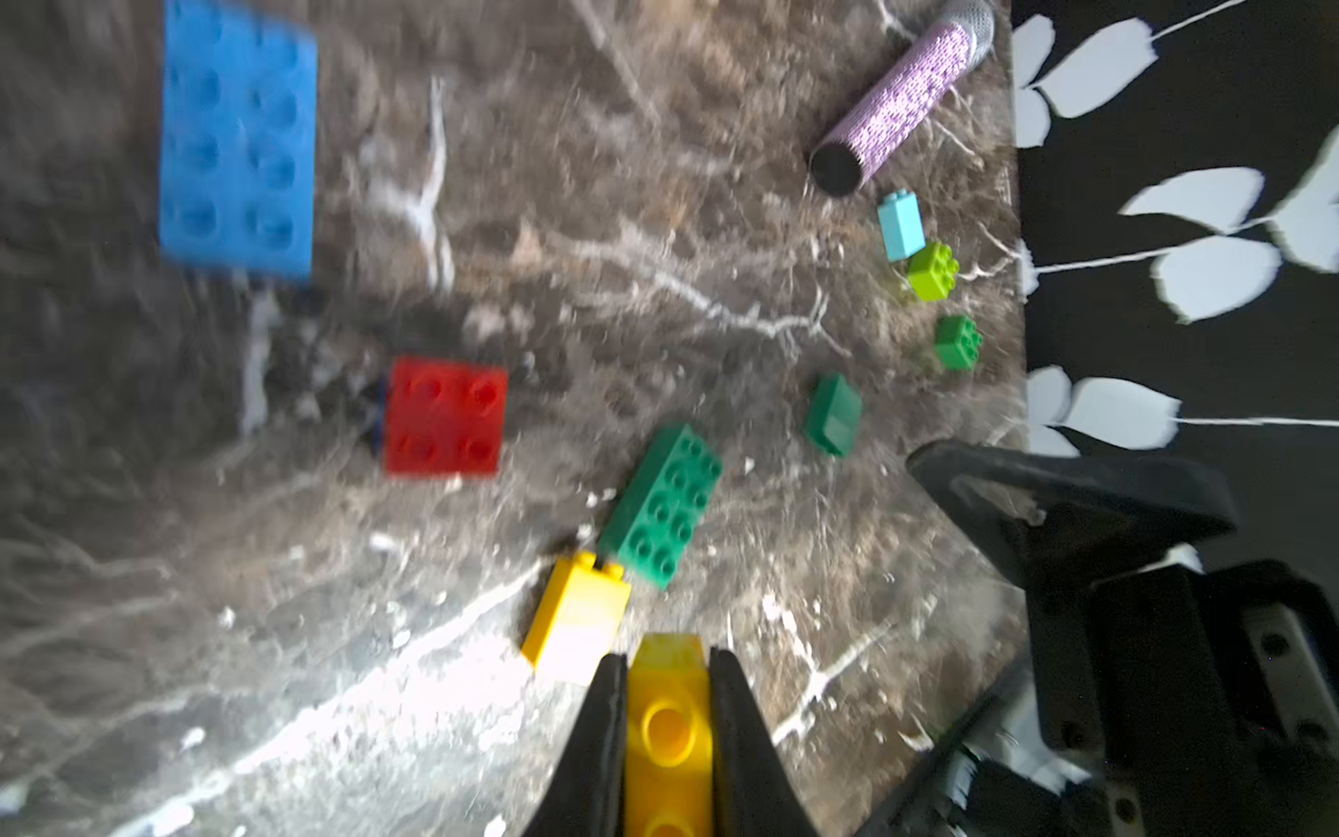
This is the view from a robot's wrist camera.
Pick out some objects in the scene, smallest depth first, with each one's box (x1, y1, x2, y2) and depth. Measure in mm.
1. light blue toy brick: [159, 0, 317, 282]; 126 mm
2. red toy brick: [384, 357, 508, 476]; 141 mm
3. green toy brick: [598, 425, 723, 589]; 208 mm
4. green toy brick: [805, 373, 862, 458]; 298 mm
5. light blue toy brick: [877, 190, 926, 262]; 350 mm
6. purple glitter tube: [809, 0, 994, 197]; 350 mm
7. lime green toy brick: [908, 241, 960, 301]; 373 mm
8. lime green toy brick: [935, 316, 983, 370]; 400 mm

